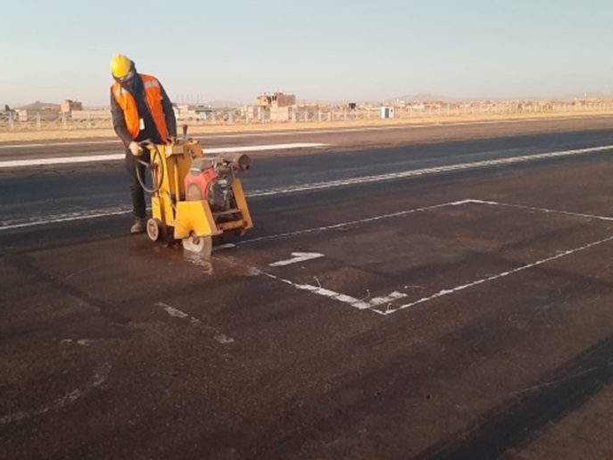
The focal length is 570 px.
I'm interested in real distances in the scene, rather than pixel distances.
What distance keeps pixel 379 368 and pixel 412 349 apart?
405 mm

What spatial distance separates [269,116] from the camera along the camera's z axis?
53128mm

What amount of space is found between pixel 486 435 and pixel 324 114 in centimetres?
5404

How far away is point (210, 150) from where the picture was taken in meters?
20.3

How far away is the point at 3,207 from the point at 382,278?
6.98 meters

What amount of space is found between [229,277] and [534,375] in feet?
10.1

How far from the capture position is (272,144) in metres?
24.6

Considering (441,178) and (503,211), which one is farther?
(441,178)

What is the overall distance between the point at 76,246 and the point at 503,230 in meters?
5.72

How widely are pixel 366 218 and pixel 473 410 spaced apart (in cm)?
575

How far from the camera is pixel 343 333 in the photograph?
14.4ft

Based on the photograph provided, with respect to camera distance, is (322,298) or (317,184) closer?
(322,298)

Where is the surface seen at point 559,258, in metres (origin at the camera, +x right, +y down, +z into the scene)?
(2.90, 0.33, 6.57)

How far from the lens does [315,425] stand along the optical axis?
3.11 metres

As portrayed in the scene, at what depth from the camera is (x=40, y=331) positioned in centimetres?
436

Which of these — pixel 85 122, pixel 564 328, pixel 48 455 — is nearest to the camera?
pixel 48 455

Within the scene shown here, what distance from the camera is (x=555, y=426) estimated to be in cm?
312

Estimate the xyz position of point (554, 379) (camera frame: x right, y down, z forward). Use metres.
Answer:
(1.59, 0.95, 3.67)

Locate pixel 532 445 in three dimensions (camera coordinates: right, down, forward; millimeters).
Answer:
(1159, 1107, 2944)

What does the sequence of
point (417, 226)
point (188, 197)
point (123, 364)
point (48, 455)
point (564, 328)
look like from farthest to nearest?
point (417, 226) > point (188, 197) > point (564, 328) > point (123, 364) > point (48, 455)

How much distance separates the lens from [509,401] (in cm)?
339

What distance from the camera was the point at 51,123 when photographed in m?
40.4

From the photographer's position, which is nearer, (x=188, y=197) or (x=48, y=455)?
(x=48, y=455)
